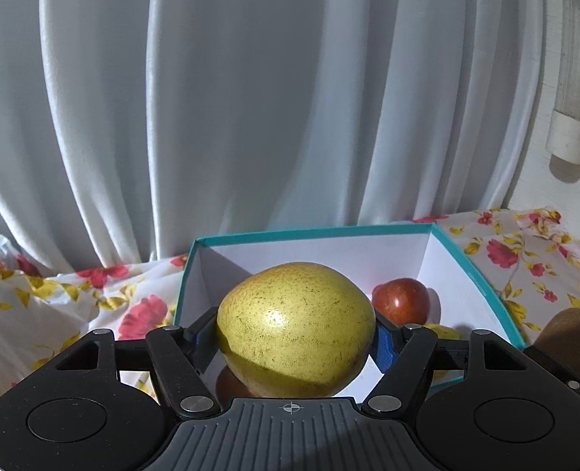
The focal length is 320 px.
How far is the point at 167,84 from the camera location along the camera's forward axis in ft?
1.047

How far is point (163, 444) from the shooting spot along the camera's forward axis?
0.047 metres

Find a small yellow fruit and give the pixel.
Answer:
(445, 331)

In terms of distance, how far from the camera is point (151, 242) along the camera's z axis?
1.488 ft

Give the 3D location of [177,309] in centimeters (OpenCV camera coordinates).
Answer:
(-9.5, 6.3, 25.5)

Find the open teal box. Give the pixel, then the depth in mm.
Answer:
[315, 232], 355 mm

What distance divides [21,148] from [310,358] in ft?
1.587

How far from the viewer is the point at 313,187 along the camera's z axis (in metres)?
0.503

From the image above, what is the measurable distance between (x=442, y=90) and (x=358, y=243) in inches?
11.75

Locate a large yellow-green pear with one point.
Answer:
(296, 328)

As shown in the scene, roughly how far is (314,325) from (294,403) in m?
0.041

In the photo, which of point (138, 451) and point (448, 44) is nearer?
point (138, 451)

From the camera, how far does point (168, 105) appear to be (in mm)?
335

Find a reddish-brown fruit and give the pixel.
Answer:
(230, 386)

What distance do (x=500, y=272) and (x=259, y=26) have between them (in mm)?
509

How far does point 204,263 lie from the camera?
36.0 cm

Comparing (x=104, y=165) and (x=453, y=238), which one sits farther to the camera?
(x=453, y=238)

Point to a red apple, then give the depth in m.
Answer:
[401, 300], 0.320 m

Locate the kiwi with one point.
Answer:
[567, 343]

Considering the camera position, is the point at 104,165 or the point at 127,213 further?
the point at 127,213

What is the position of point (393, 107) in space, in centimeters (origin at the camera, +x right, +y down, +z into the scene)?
(15.8, -19.6, 44.4)

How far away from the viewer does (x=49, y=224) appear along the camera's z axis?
400mm

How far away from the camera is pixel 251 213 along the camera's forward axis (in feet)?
1.614
